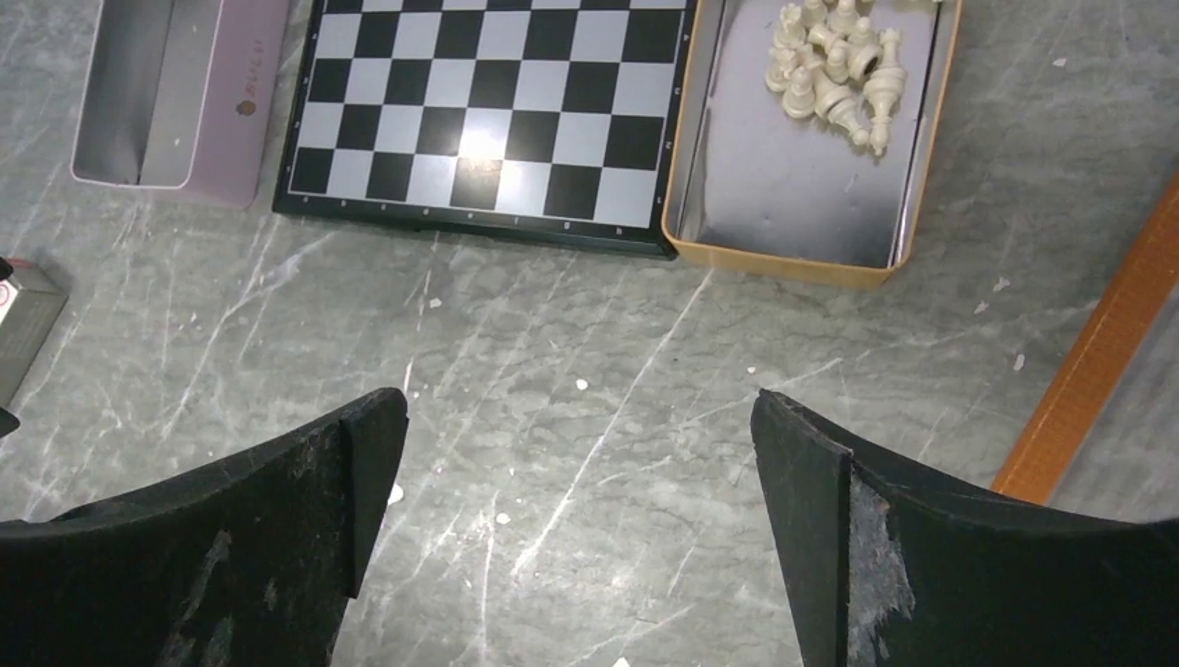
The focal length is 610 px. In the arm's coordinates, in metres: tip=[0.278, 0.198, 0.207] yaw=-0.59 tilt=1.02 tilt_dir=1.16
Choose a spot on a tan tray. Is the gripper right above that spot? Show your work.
Tan tray: pixel (747, 223)
Where the gripper would land: (692, 404)
Gap right in the image ≈ 0.033 m
Gap up in the image ≈ 0.100 m
Image right, in the arm's axes = (cos(yaw), sin(yaw)) = (cos(-0.59), sin(-0.59)) = (0.831, -0.556)
Image up, in the arm's axes = (-sin(yaw), cos(yaw)) = (0.556, 0.831)
Move = gap right × image right + gap up × image up = 0.033 × (0.831, -0.556) + 0.100 × (0.556, 0.831) = (0.083, 0.065) m
Target = tip + move = (0.278, 0.198) + (0.083, 0.065) = (0.361, 0.263) m
Distance to move = √(0.083² + 0.065²) = 0.105 m
Lined up (within 0.02 m)? 0.105 ≥ 0.02, so no
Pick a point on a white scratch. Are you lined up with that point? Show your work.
White scratch: pixel (534, 548)
Where the gripper would land: (692, 404)
Gap right in the image ≈ -0.096 m
Gap up in the image ≈ -0.086 m
Image right, in the arm's axes = (cos(yaw), sin(yaw)) = (cos(-0.59), sin(-0.59)) = (0.831, -0.556)
Image up, in the arm's axes = (-sin(yaw), cos(yaw)) = (0.556, 0.831)
Move = gap right × image right + gap up × image up = -0.096 × (0.831, -0.556) + (-0.086) × (0.556, 0.831) = (-0.128, -0.018) m
Target = tip + move = (0.278, 0.198) + (-0.128, -0.018) = (0.150, 0.180) m
Distance to move = √((-0.128)² + (-0.018)²) = 0.129 m
Lined up (within 0.02 m)? 0.129 ≥ 0.02, so no
